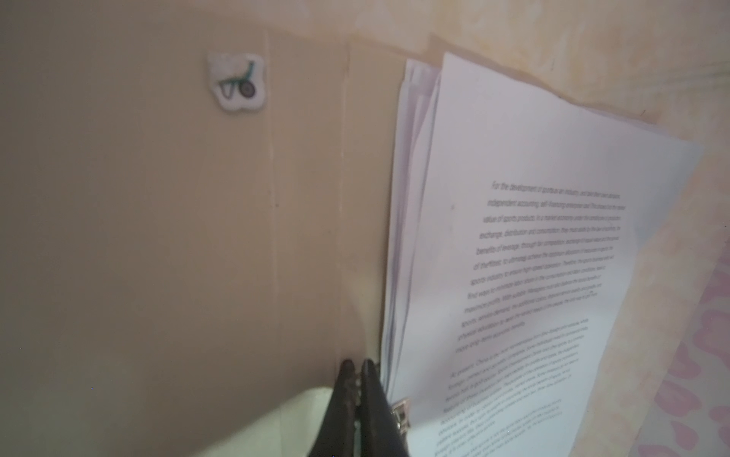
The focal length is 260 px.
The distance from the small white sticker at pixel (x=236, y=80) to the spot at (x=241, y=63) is 4 mm.
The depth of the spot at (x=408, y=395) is 116 mm.
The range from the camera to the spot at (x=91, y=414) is 65 mm.
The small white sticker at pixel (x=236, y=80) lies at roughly 64 mm from the camera.
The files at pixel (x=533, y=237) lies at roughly 126 mm from the camera.
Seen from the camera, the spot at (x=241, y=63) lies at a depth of 63 mm.
